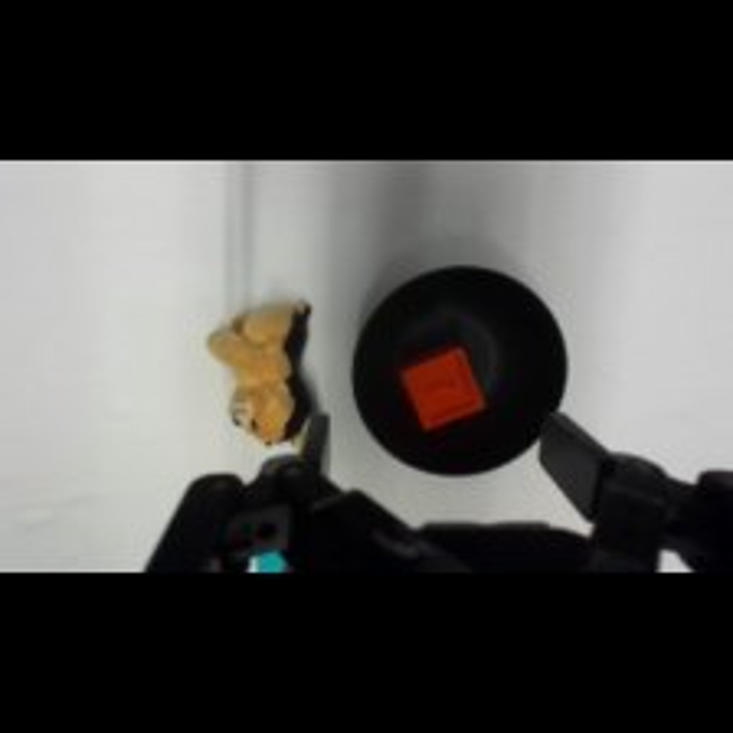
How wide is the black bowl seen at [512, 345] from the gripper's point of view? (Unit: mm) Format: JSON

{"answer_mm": 176}

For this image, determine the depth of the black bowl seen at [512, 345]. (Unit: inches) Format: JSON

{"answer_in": 14.3}

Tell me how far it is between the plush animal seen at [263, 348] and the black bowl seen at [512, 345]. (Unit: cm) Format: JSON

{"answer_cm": 22.2}

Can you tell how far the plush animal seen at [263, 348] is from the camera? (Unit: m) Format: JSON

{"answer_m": 0.327}

